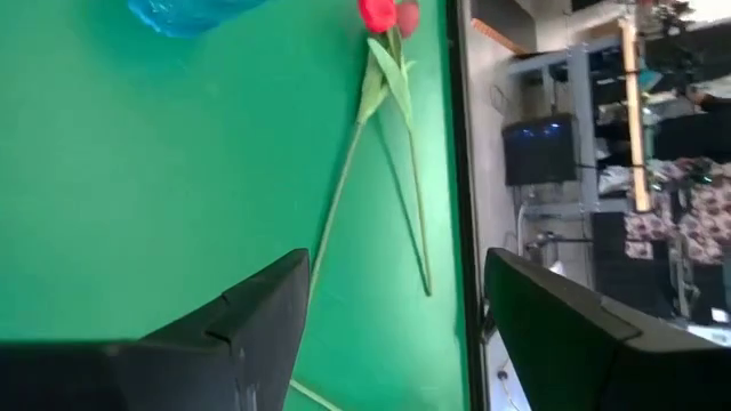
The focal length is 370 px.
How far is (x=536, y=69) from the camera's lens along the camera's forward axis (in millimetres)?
2889

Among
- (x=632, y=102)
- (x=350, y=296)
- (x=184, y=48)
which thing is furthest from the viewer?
(x=632, y=102)

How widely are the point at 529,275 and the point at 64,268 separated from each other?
213 millimetres

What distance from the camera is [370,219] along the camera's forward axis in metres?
0.357

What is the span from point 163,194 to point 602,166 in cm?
298.0

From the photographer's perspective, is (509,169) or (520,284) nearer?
(520,284)

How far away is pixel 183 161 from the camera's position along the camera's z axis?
231 millimetres

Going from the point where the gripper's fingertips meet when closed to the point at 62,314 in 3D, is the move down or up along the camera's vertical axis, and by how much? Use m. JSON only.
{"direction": "down", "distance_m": 0.037}

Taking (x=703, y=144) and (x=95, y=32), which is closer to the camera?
(x=95, y=32)

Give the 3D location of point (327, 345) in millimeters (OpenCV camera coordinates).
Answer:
(-30, 118, 307)

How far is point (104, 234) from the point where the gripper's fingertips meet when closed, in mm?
174

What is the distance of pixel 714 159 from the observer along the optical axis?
8.425 feet

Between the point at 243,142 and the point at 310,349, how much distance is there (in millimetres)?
168

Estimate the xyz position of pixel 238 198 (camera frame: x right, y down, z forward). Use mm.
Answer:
(-87, -3, 257)

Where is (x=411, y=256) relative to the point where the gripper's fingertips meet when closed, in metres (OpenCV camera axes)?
(0.041, 0.040, 0.293)

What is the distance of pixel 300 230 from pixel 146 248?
0.112 meters

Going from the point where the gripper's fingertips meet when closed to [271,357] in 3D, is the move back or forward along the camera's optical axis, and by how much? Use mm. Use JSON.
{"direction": "back", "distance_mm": 35}

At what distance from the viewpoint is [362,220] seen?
34.9 cm

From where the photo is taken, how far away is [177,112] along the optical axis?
23.1 centimetres

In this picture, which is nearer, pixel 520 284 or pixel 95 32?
pixel 520 284

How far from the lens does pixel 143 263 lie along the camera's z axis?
21.1cm

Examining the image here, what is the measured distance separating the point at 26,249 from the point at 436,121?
39.8 cm

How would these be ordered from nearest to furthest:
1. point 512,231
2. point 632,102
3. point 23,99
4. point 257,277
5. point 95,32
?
1. point 257,277
2. point 23,99
3. point 95,32
4. point 632,102
5. point 512,231

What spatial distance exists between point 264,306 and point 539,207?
316.9cm

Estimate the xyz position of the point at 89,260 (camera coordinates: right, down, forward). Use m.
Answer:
(-0.144, 0.031, 0.192)

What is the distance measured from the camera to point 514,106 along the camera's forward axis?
3022mm

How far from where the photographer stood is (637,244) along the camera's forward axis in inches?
115.25
